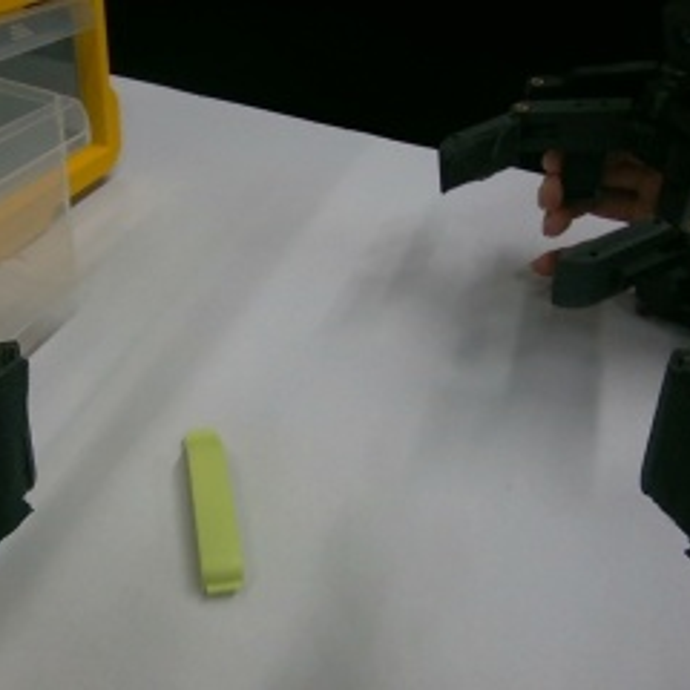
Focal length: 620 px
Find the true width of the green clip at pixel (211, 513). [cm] 1.6
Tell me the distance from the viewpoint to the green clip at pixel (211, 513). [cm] 20.4
